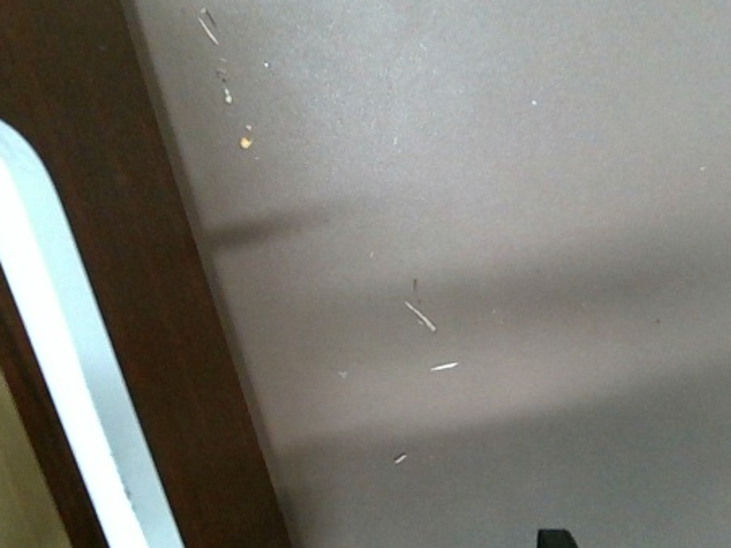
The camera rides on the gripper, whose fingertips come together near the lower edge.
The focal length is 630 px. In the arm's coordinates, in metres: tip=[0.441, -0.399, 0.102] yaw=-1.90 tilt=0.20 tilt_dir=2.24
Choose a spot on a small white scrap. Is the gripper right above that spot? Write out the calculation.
Small white scrap: at (205, 17)
Spot straight below the gripper: (395, 386)
Offset right in the image ≈ -0.073 m
Offset up in the image ≈ 0.151 m
Image right, in the arm's axes = (cos(yaw), sin(yaw)) = (cos(-1.90), sin(-1.90)) = (-0.323, -0.946)
Image up, in the arm's axes = (-sin(yaw), cos(yaw)) = (0.946, -0.323)
Move = offset right · image right + offset up · image up = -0.073 · (-0.323, -0.946) + 0.151 · (0.946, -0.323) = (0.166, 0.020) m
Target = tip + move = (0.441, -0.399) + (0.166, 0.020) = (0.607, -0.379) m
Length of the move = √(0.166² + 0.020²) = 0.167 m
Lined up (within 0.02 m)? 0.167 ≥ 0.02, so no
